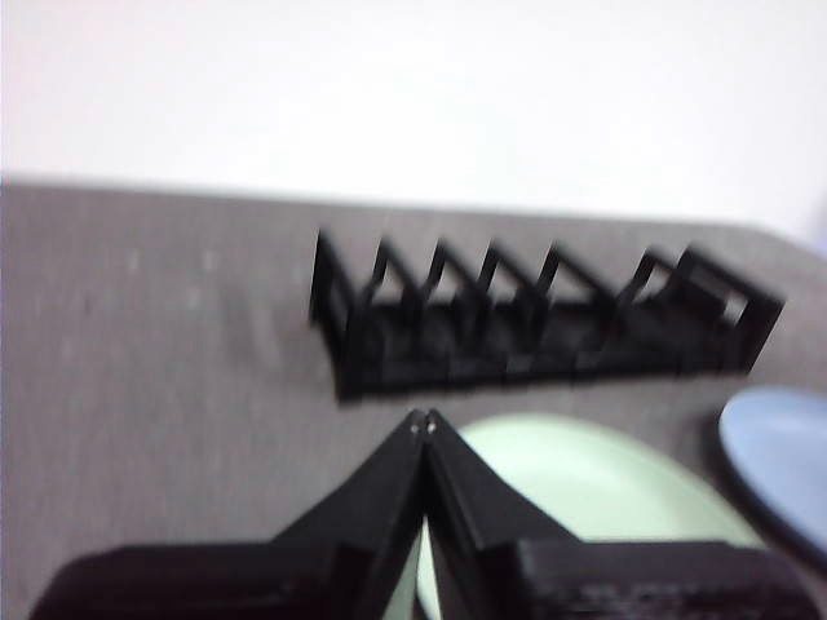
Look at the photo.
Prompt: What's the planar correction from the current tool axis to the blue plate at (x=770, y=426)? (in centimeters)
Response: right 28.0 centimeters and down 18.2 centimeters

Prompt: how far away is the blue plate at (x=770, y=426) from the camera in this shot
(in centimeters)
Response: 47.5 centimeters

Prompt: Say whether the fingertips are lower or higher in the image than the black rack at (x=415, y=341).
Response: lower

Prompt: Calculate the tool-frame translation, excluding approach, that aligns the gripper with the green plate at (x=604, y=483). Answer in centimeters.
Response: right 11.7 centimeters and down 16.6 centimeters

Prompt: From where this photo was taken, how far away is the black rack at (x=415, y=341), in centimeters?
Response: 42.7 centimeters

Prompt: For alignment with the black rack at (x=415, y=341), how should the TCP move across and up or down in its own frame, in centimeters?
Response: left 0.6 centimeters and down 9.9 centimeters

